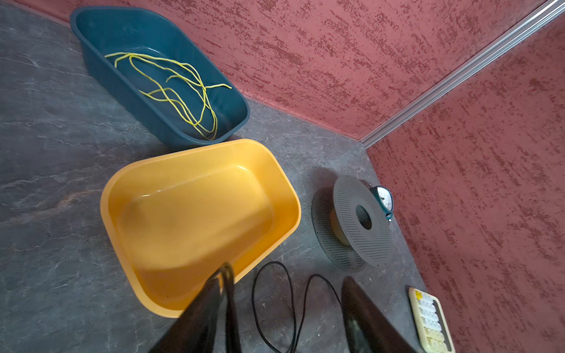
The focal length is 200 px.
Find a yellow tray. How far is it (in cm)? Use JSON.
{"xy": [195, 214], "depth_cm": 29.4}
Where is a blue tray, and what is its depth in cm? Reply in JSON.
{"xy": [100, 30], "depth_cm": 29.6}
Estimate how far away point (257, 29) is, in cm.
40.1
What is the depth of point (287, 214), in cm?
34.6
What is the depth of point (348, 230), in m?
0.39
